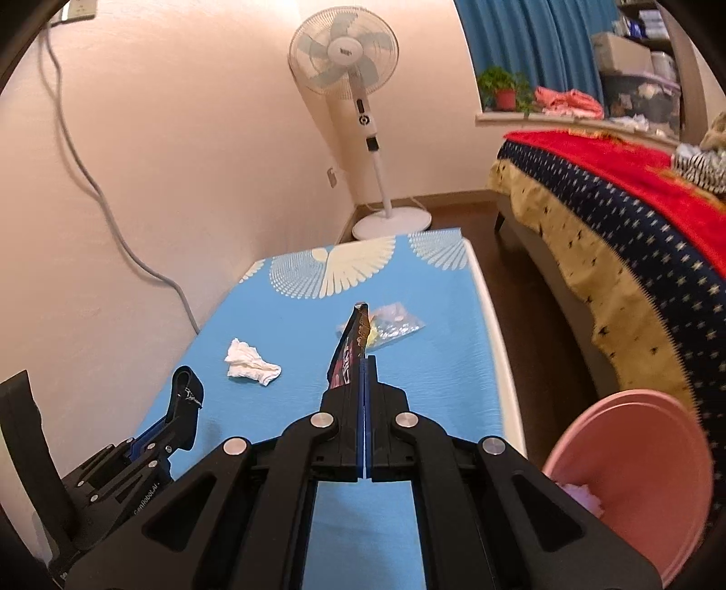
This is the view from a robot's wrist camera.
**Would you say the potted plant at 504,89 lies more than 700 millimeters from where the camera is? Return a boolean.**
true

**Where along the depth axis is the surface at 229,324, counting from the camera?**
444 millimeters

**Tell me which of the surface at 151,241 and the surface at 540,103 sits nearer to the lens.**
the surface at 151,241

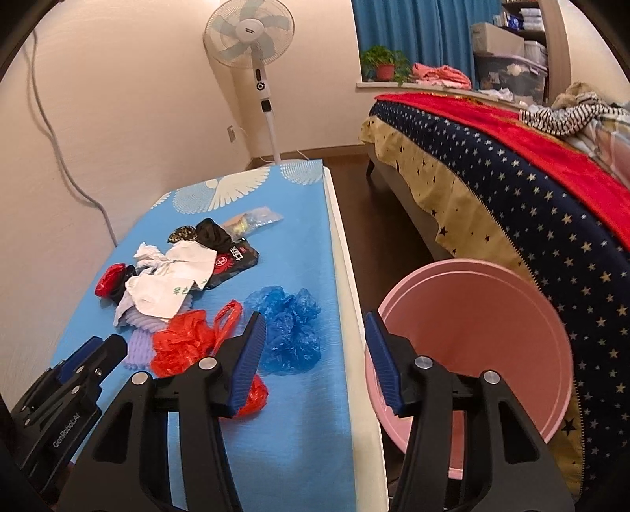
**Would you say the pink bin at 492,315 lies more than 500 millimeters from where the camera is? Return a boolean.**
false

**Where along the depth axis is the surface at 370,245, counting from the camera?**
869 millimeters

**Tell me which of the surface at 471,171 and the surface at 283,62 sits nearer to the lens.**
the surface at 471,171

